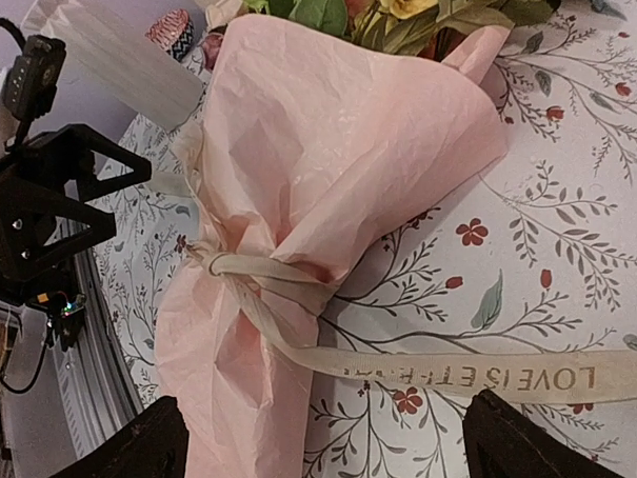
In camera coordinates, the spot at (x=136, y=108) has a depth of 38.0 centimeters.
The difference in camera distance, the spot at (x=533, y=82) minus the spot at (x=566, y=340), is 5.1 centimeters.
Of the pair the spot at (x=438, y=46) and the spot at (x=132, y=301), the one farther out is the spot at (x=132, y=301).
In camera coordinates, the spot at (x=605, y=55) has a depth of 16.2 centimeters.
Between the spot at (x=605, y=55) and the spot at (x=432, y=100), the distance is 15.0 centimeters.
From where the picture was taken, the spot at (x=432, y=100) is about 15.2 centimeters away.
